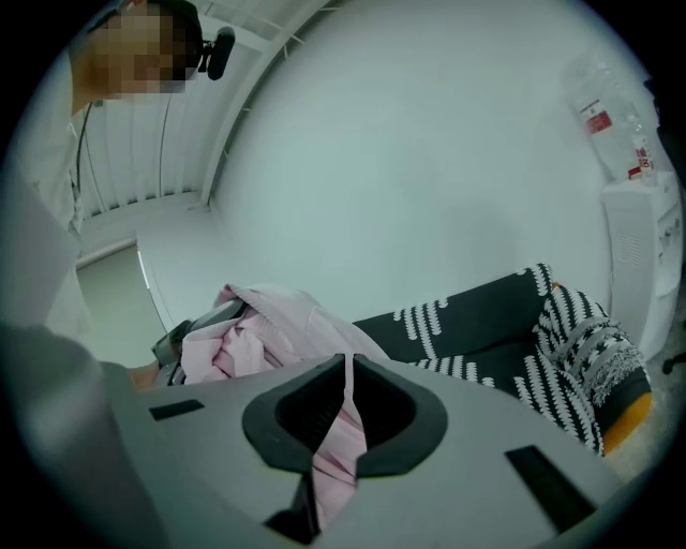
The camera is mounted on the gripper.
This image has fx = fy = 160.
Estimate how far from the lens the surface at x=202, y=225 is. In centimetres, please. The camera is 167.1 centimetres from the surface at x=202, y=225.
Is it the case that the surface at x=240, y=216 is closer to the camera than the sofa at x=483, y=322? No.
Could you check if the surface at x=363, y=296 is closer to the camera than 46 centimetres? No.
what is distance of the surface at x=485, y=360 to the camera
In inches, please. Its depth is about 21.6 inches.
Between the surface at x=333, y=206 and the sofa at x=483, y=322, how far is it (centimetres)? 101.3 centimetres
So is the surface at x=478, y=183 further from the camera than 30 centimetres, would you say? Yes.
